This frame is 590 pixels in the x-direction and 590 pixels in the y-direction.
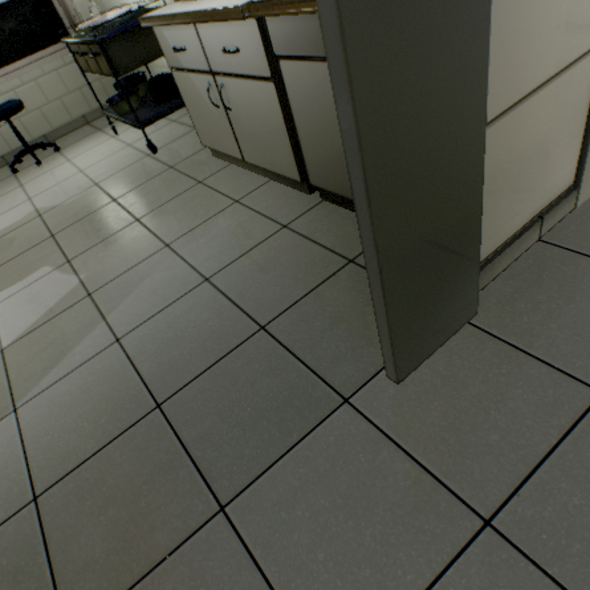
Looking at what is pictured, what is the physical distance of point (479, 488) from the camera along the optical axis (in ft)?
3.64

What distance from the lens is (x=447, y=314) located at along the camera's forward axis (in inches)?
54.4

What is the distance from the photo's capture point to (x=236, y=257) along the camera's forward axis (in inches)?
84.3

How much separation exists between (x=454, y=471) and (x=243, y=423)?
0.66 metres

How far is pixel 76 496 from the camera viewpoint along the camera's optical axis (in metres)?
1.37

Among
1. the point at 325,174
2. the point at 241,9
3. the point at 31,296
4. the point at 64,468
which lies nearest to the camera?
the point at 64,468

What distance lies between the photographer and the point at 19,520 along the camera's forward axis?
1361mm

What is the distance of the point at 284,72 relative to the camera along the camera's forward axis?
1867mm

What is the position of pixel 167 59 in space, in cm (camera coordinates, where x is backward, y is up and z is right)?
(-269, 151, -82)

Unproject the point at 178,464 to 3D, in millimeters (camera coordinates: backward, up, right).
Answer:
(-1368, -558, -385)

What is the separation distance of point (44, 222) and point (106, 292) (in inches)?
55.4

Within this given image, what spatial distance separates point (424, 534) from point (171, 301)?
1.44 meters

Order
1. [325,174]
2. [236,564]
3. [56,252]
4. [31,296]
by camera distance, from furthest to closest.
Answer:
[56,252] > [31,296] > [325,174] > [236,564]

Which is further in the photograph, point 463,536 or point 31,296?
point 31,296

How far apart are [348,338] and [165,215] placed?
5.45 feet

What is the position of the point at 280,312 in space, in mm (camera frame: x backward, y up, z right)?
(-1771, -73, -64)

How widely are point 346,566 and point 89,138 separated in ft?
15.7

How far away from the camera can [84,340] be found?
1.97 metres

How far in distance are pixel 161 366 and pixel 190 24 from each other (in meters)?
1.69

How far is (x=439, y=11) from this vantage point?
2.71 feet

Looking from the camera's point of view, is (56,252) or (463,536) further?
(56,252)

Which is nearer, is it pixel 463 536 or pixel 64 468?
pixel 463 536

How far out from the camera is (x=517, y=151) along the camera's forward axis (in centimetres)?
136
